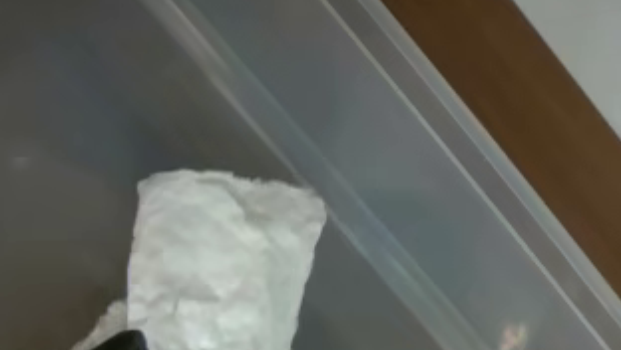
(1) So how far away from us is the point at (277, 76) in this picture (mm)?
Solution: That's 285 millimeters.
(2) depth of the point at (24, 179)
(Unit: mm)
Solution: The point at (24, 179) sits about 255 millimeters away.
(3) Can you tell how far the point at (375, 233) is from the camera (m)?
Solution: The point at (375, 233) sits about 0.298 meters away.
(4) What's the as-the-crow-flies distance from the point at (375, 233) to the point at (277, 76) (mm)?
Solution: Roughly 83 millimeters.
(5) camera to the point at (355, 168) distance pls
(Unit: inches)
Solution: The point at (355, 168) sits about 11.2 inches away.
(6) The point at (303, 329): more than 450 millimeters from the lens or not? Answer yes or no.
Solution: No
